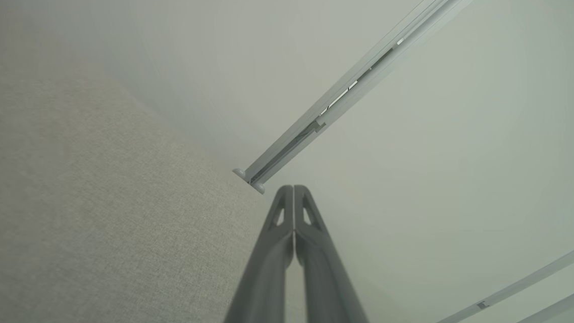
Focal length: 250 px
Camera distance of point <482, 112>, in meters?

Estimated at 0.526 m.

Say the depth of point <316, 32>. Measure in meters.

That's 0.480 m.

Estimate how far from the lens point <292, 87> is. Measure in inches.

Looks like 20.8 in.

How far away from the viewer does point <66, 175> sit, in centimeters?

Looks like 18.7 cm.

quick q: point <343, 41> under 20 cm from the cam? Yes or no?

No.

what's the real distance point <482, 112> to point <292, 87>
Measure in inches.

Around 16.9 in, point to point.

